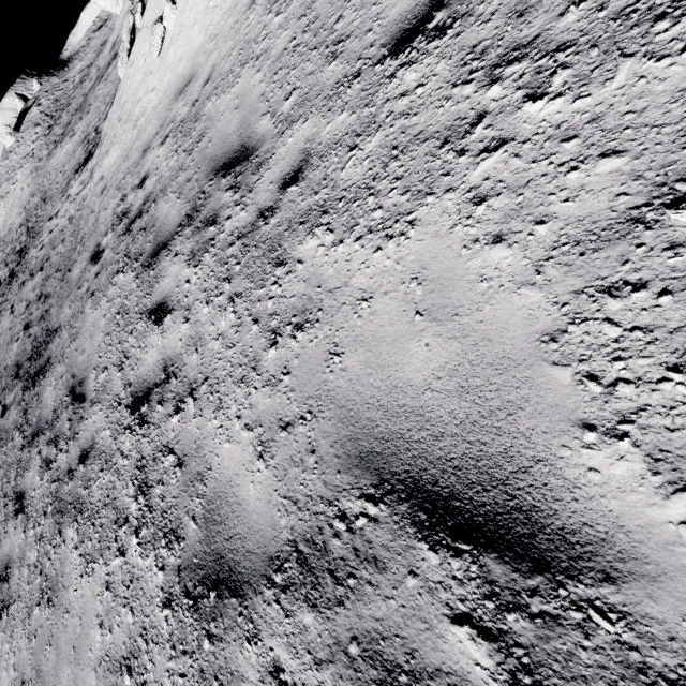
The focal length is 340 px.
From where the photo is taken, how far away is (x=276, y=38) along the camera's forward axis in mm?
4027

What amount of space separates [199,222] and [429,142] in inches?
117

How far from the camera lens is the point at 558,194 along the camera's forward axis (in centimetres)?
150

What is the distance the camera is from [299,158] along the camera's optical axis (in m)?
3.00

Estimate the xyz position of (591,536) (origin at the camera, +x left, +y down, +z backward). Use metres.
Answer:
(-0.83, 0.65, -1.15)

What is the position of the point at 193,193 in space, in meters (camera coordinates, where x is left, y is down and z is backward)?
(1.95, -1.95, -4.46)

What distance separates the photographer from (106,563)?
310cm

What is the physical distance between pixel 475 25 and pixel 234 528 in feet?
11.4

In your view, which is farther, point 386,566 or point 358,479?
point 358,479

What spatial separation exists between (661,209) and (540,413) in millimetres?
861

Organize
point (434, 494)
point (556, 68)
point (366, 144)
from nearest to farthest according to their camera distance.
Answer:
point (434, 494), point (556, 68), point (366, 144)

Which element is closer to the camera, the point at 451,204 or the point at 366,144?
the point at 451,204

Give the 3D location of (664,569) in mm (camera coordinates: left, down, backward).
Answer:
(-962, 680, -1028)

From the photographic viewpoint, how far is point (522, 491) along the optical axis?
51.4 inches

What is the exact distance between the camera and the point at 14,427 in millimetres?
6922

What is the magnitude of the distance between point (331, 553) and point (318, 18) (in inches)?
183

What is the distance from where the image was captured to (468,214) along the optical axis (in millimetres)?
1766

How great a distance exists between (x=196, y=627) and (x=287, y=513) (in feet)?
3.35

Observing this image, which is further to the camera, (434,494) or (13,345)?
(13,345)

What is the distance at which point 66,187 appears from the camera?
19922 millimetres

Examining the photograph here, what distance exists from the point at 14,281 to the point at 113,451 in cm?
2179

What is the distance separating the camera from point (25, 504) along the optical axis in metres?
5.06

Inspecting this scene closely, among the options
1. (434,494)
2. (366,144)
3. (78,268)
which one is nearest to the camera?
(434,494)
